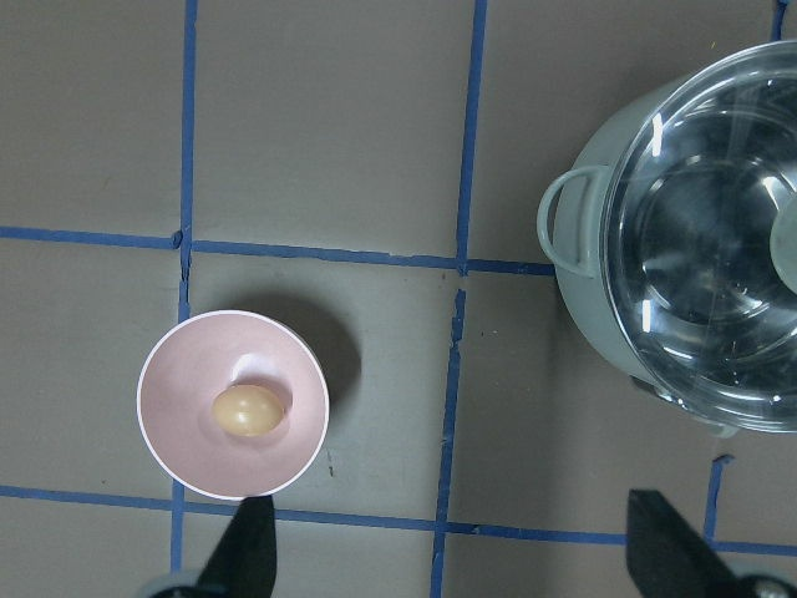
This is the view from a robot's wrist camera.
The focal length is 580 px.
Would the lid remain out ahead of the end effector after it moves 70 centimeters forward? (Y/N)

N

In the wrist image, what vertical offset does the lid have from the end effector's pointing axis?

Up 6.4 centimeters

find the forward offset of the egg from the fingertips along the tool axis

About 31.0 centimeters

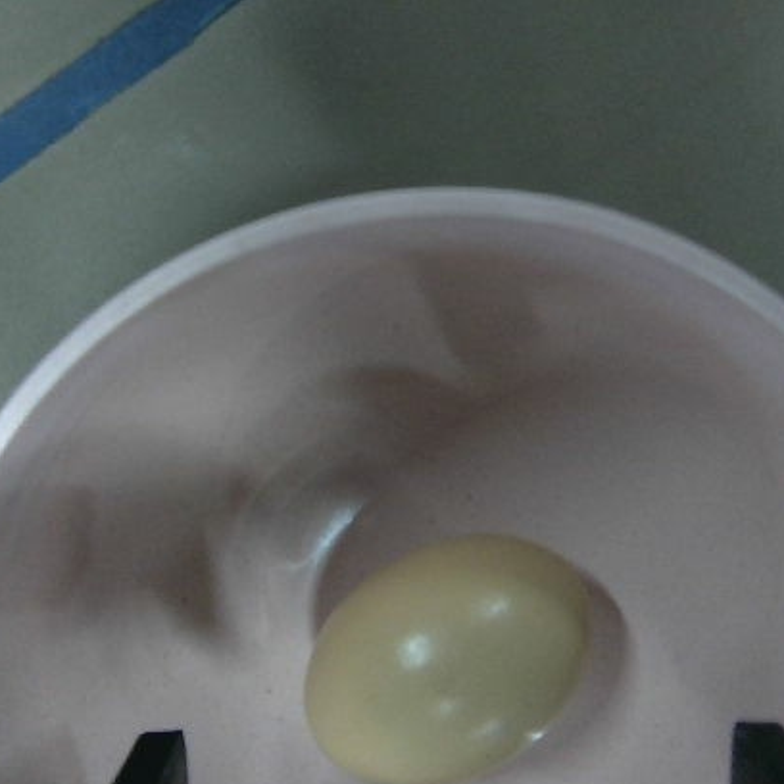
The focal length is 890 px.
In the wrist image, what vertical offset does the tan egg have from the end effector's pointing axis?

Up 1.7 centimeters

